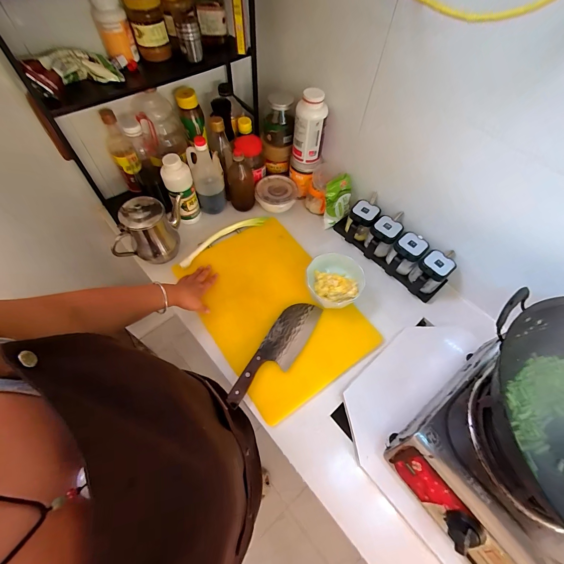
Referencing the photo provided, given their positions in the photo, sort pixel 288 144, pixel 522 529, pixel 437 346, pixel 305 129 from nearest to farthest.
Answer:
pixel 522 529 < pixel 437 346 < pixel 305 129 < pixel 288 144

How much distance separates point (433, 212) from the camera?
742 millimetres

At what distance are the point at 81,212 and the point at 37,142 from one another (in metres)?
0.241

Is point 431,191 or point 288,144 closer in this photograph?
point 431,191

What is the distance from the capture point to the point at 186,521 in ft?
0.779

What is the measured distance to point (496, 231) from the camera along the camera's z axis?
67.6 cm

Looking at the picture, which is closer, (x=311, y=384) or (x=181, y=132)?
(x=311, y=384)

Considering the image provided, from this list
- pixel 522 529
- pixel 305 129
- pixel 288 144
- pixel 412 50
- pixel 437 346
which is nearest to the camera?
pixel 522 529

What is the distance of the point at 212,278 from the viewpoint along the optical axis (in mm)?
745

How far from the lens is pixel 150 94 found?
27.70 inches

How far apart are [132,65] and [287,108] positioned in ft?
1.239

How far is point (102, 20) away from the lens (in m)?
0.574

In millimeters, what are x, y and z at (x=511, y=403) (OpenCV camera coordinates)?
(381, 202, 483)

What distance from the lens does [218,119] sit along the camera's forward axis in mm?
723

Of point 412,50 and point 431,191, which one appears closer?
point 412,50

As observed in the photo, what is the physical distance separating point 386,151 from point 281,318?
510 millimetres

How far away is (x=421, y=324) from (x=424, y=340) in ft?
0.150

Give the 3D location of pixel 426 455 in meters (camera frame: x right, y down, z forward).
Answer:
(0.243, 0.290, 0.487)

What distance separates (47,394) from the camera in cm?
22.6

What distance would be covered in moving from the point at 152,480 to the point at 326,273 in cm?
57.3

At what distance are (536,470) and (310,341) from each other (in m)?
0.426

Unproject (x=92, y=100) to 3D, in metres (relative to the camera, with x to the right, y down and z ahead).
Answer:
(-0.375, -0.359, 0.574)

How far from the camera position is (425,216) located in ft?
2.470
